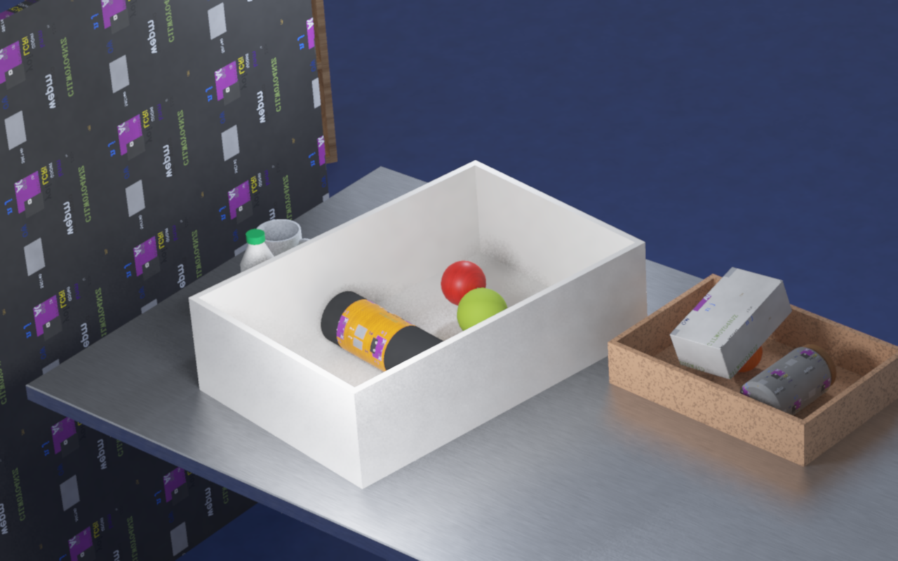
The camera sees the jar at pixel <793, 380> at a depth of 4.66 meters.
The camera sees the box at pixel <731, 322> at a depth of 4.72 meters.
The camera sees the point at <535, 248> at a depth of 5.06 meters.
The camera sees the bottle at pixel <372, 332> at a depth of 4.84 meters.
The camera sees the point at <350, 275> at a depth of 5.00 meters.
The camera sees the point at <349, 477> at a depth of 4.62 meters.
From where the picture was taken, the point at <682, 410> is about 4.73 meters away.
